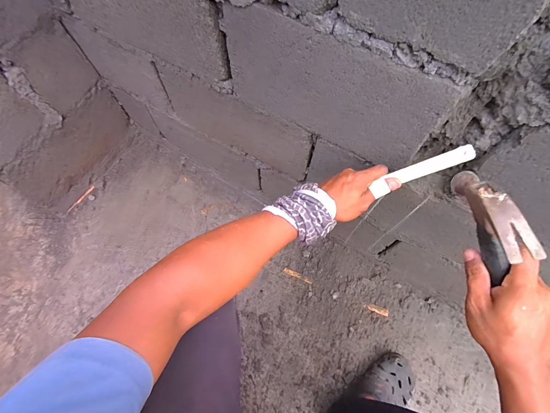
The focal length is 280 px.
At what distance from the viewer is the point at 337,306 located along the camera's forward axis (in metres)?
0.837

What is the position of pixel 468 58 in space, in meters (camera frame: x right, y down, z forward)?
(0.201, -0.154, 0.288)

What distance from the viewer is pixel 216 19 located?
0.444 m

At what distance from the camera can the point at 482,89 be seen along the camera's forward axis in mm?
343

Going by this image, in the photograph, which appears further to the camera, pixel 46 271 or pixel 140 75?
pixel 46 271

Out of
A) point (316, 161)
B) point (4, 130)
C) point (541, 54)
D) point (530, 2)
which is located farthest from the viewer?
point (4, 130)

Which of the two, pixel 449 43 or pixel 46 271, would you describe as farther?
pixel 46 271

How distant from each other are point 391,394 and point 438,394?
0.161m

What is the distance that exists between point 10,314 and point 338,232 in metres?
0.996

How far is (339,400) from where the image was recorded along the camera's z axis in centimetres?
74.5

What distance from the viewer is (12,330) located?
78.1cm

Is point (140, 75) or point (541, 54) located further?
point (140, 75)

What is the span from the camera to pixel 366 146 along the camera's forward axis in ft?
1.561

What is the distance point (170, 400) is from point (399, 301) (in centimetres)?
72.2

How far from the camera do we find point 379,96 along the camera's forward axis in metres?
0.381

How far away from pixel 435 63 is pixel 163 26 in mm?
468

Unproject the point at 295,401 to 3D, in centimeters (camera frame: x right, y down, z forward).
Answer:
(5.6, 53.5, 75.0)

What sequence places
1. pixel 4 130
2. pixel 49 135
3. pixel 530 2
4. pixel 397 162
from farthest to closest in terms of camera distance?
1. pixel 49 135
2. pixel 4 130
3. pixel 397 162
4. pixel 530 2

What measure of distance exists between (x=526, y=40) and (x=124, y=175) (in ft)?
3.663

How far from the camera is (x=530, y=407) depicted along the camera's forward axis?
27.0 centimetres

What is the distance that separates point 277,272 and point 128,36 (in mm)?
730

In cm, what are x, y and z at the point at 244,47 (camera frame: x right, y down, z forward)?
(-5.0, -25.7, 44.7)

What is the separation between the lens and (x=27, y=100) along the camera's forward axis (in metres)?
0.706
